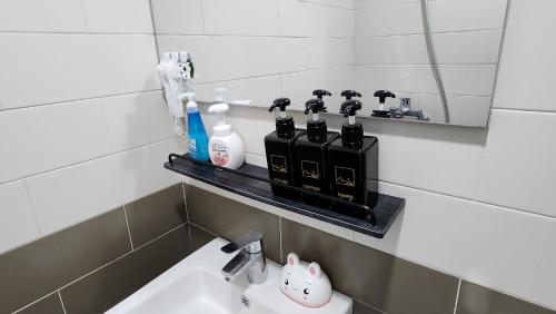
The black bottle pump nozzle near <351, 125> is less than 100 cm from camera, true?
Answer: Yes.
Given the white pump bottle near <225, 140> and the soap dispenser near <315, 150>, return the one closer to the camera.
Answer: The soap dispenser.
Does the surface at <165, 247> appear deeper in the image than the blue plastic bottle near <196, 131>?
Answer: Yes.
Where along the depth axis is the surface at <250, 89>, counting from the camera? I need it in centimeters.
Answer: 89.4 cm.
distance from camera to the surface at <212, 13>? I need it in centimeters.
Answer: 91.5 cm.
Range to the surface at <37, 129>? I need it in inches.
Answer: 32.6 in.
